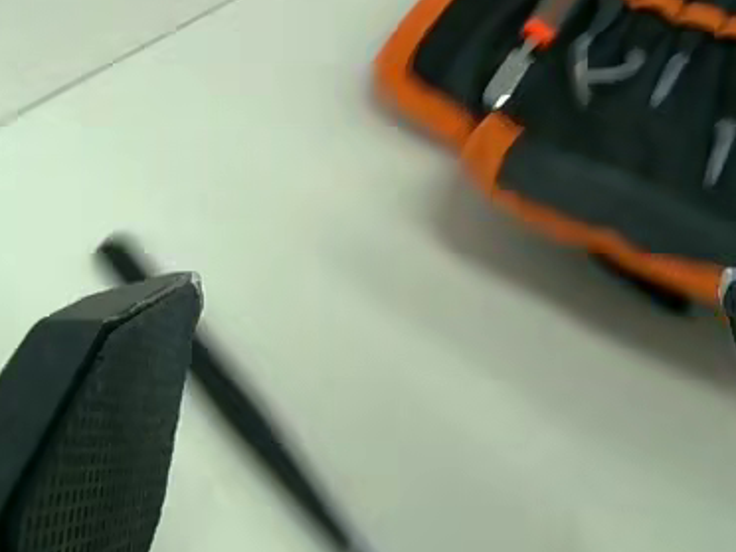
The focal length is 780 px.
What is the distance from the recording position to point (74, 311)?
0.268 feet

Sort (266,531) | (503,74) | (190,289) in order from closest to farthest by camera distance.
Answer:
(190,289)
(266,531)
(503,74)

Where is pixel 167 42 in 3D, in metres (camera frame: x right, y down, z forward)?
(-0.065, -0.075, 0.245)

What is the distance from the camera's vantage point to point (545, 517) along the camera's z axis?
6.27 inches

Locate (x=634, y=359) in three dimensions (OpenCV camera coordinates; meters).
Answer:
(0.062, 0.019, 0.180)

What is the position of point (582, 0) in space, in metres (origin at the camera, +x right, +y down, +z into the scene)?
(0.069, -0.088, 0.241)

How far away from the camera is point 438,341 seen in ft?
0.60

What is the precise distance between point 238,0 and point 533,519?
0.622ft

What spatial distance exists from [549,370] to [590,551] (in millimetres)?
40

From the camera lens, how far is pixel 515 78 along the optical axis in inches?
8.77

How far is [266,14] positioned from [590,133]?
0.11 m

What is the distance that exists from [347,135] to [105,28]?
0.303ft

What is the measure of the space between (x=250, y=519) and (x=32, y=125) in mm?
133

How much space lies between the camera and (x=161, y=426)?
0.09m

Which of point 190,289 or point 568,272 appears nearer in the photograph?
point 190,289

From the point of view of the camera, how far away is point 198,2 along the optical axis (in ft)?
0.84

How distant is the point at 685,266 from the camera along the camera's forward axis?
175mm

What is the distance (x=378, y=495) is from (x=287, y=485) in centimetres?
1.9

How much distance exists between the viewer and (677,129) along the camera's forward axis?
0.717 ft

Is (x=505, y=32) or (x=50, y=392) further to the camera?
(x=505, y=32)

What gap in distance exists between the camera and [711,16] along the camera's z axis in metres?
0.24

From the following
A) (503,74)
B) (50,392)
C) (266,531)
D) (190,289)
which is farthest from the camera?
(503,74)

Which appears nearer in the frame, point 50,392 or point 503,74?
point 50,392
